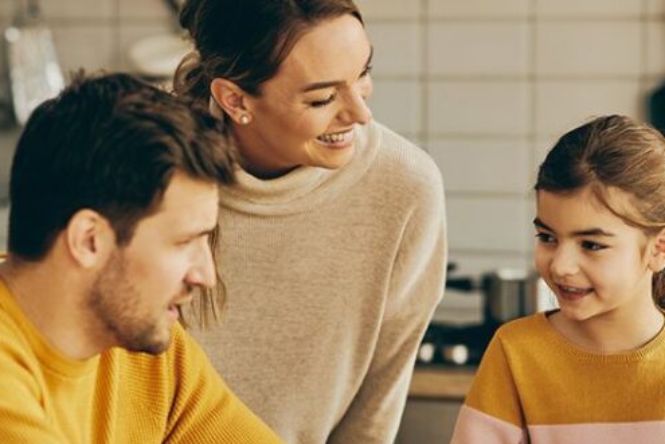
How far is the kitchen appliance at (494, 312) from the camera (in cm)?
432.3
